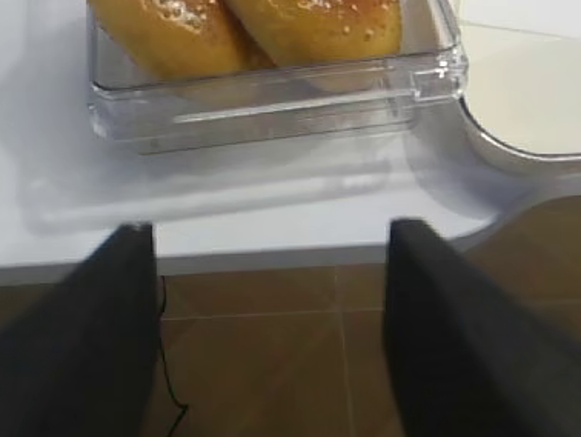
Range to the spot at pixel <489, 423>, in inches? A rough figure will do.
about 3 inches

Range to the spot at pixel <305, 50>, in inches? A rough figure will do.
about 10 inches

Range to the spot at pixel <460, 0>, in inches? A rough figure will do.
about 13 inches

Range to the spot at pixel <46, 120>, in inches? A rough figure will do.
about 12 inches

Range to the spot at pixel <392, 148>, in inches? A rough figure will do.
about 12 inches

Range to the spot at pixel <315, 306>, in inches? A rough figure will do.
about 44 inches

